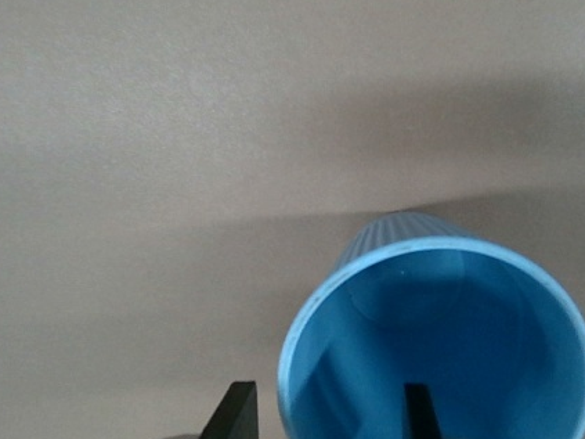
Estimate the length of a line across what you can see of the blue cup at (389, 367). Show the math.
Physical size ≈ 7.8 cm
Edges: (280, 407), (573, 302)
Size in the image = √((573 − 280)² + (407 − 302)²) = 311 px
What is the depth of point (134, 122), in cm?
22.3
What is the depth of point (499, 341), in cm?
19.6
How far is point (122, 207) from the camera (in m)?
0.231
